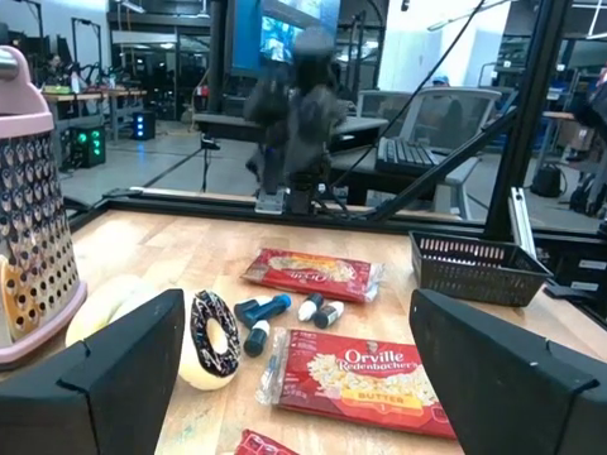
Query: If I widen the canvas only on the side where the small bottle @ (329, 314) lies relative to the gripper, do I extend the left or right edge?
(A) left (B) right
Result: (B) right
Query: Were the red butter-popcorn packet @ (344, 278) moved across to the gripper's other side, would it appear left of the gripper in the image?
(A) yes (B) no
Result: (A) yes
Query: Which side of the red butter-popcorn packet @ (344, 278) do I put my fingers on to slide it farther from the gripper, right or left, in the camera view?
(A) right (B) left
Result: (B) left
